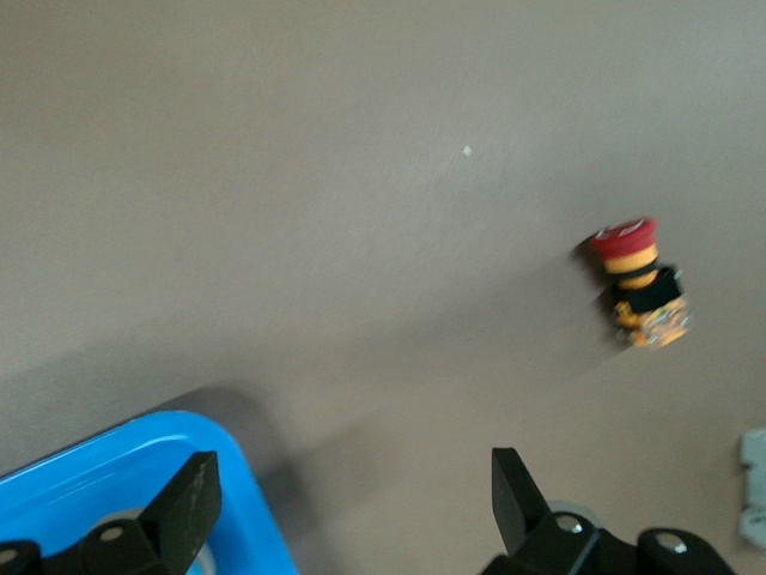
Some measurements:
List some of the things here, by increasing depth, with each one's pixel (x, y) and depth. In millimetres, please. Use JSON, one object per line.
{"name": "blue plastic tray", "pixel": [56, 500], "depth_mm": 239}
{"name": "small toy figure", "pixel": [651, 309], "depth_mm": 285}

